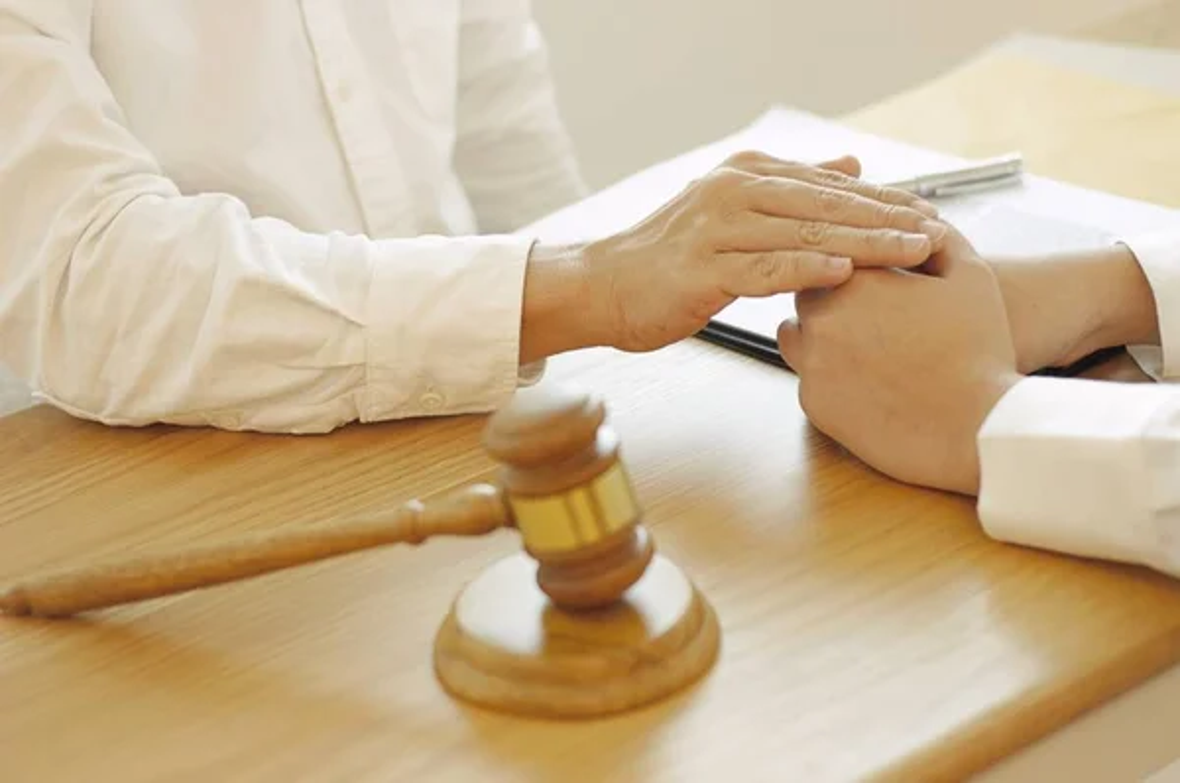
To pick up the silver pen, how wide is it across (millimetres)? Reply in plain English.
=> Maybe 12 mm.
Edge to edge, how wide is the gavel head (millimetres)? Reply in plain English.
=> Approximately 42 mm.
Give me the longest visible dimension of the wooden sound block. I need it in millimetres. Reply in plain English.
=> Somewhere around 100 mm.
